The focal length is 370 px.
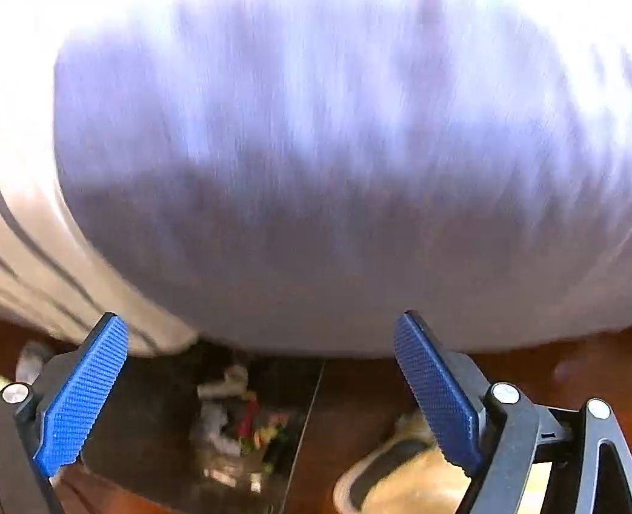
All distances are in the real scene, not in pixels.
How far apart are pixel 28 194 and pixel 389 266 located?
0.16 metres

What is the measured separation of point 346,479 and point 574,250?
427mm

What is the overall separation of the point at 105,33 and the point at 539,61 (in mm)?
164

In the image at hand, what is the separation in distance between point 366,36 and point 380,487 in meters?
0.39

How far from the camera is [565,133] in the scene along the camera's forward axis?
11.1 cm

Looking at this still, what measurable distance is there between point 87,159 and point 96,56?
0.131 ft

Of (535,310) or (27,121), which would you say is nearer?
(27,121)

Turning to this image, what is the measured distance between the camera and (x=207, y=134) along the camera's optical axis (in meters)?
0.11

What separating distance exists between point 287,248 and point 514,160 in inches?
3.52

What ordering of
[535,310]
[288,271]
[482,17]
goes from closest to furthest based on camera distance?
[482,17] < [288,271] < [535,310]

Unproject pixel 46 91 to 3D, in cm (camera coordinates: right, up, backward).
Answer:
(-10.3, 6.3, -10.7)

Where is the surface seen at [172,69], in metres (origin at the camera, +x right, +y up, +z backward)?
(-0.047, 0.063, -0.108)

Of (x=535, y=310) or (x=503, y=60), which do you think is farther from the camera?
(x=535, y=310)

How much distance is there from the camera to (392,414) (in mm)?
485

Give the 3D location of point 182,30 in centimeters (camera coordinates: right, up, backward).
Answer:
(-4.4, 7.9, -10.7)

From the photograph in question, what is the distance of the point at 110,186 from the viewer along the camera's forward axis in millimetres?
120

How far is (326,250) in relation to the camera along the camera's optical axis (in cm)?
14.1

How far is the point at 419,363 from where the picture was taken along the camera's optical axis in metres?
0.10

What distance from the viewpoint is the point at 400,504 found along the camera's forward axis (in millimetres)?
287

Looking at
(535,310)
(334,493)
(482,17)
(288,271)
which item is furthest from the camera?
(334,493)

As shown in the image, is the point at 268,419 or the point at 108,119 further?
the point at 268,419

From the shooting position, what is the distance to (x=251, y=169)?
117 millimetres

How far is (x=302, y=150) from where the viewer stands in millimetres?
115
